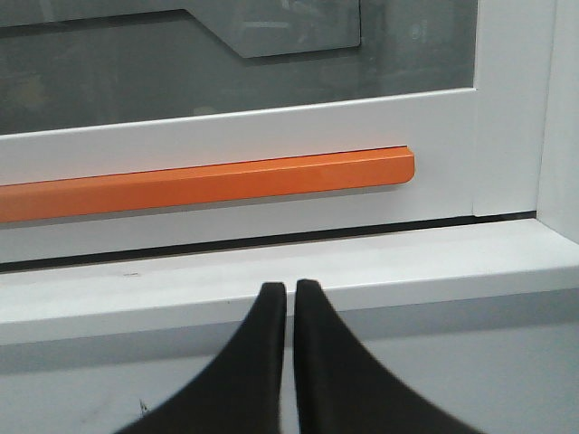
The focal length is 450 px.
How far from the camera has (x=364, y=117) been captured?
33.8 cm

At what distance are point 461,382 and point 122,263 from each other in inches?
11.38

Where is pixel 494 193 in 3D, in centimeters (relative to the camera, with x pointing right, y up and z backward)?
(16.1, 0.8, -35.5)

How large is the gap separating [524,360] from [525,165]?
0.475 feet

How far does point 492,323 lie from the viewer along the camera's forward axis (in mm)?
322

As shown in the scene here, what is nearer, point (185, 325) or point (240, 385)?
point (240, 385)

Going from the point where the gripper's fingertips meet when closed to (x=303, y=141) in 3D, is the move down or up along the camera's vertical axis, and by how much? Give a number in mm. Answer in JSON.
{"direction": "up", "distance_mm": 78}

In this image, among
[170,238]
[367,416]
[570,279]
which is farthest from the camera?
[170,238]

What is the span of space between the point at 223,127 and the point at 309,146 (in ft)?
0.222

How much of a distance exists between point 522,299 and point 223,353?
0.984 feet

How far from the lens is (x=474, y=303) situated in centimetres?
32.3

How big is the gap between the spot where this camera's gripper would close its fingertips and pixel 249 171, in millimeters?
221

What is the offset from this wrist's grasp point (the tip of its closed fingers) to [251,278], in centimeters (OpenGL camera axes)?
(-2.9, -2.5, -21.0)

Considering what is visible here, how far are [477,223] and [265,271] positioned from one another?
7.09 inches

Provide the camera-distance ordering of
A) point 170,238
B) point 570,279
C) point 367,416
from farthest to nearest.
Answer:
1. point 170,238
2. point 570,279
3. point 367,416

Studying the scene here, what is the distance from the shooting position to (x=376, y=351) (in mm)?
349

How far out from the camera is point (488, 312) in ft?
1.059

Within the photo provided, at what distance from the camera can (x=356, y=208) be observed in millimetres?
359

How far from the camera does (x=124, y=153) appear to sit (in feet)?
1.119

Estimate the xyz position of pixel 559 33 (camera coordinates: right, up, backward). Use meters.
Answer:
(0.181, 0.115, -0.302)

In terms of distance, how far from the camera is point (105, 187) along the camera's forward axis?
0.329 meters

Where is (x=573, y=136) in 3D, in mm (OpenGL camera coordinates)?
(195, 47, -310)

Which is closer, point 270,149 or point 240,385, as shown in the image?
point 240,385

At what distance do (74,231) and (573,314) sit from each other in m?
0.376

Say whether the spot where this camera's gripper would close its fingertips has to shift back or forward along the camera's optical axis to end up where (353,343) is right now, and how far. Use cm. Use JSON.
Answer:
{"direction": "back", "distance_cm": 3.5}

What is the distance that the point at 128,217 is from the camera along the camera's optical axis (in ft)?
1.144

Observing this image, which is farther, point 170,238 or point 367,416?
point 170,238
